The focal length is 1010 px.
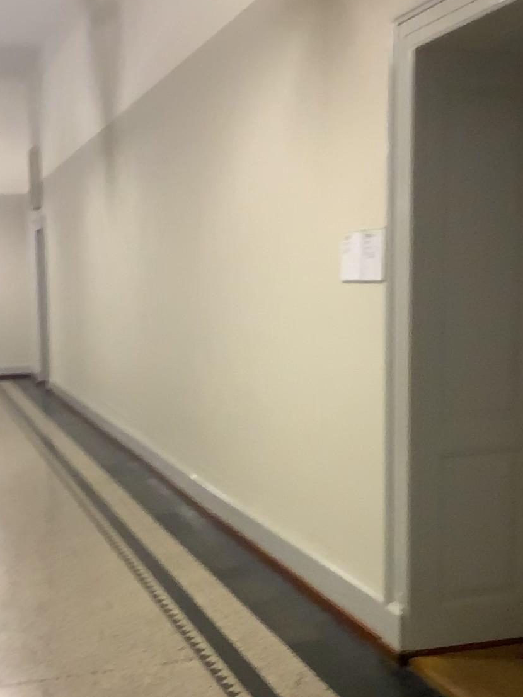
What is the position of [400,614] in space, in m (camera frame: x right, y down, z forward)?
(0.54, 1.04, 3.89)

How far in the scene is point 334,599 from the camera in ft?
14.8

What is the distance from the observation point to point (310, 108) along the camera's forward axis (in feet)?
15.8

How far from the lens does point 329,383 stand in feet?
15.3

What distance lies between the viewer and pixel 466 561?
399 centimetres

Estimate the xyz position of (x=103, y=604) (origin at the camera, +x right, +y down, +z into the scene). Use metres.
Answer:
(-0.73, 1.18, 4.59)

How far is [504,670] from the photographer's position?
3751mm

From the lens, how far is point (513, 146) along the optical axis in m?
3.92

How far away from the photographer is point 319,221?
473 cm

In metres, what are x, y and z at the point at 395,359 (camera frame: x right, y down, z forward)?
(0.51, 0.04, 3.85)

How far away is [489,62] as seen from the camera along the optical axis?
3.85 metres

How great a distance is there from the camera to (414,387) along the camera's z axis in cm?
386
